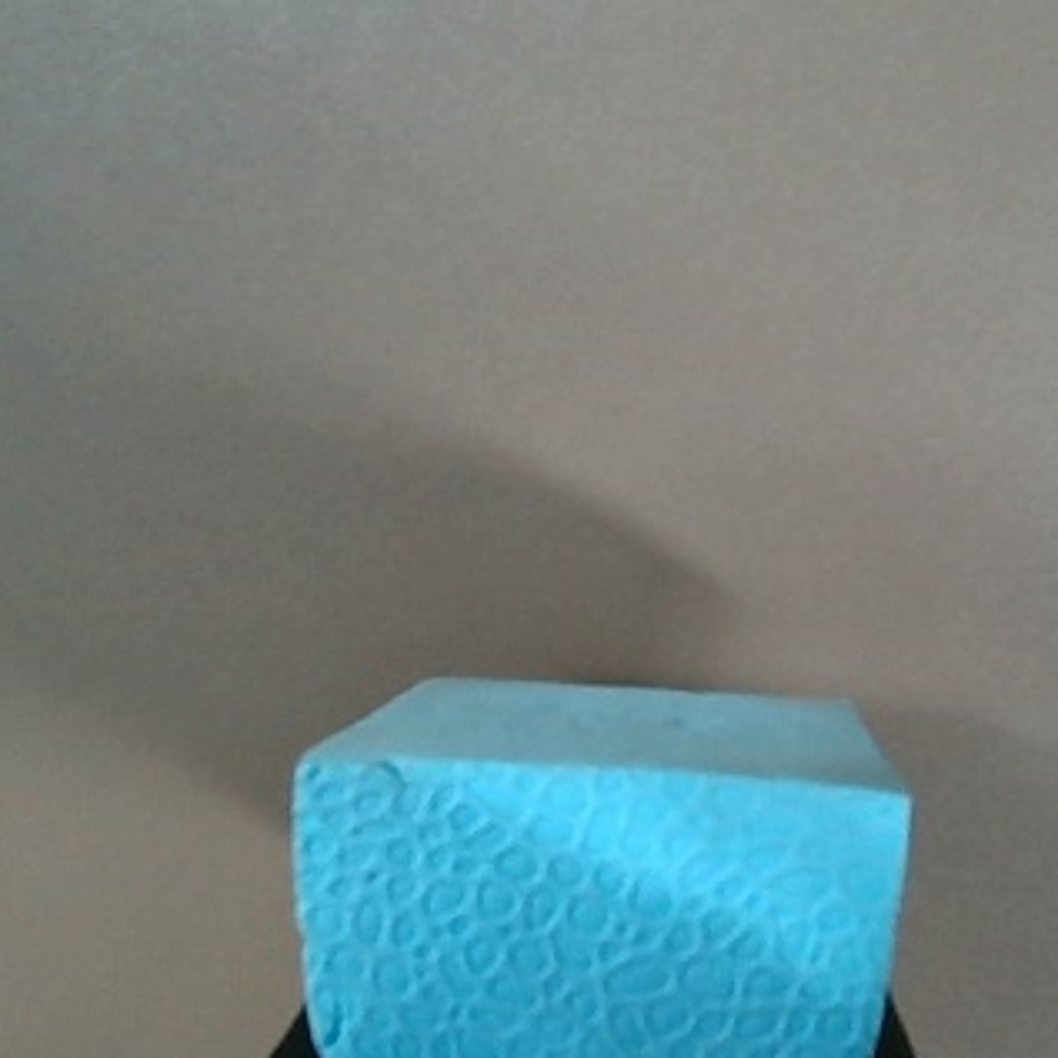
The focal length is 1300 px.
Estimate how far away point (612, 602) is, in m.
0.217
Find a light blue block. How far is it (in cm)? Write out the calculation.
Pixel: (595, 912)
Edge pixels: (312, 1014), (879, 1014)
Span in the image = 879 − 312 = 567 px
Physical span ≈ 5.5 cm
Distance = focal length × physical span / span in the image = 1300 × 5.5 / 567 = 12.6 cm
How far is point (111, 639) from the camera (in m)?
0.225
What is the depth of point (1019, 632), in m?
0.213
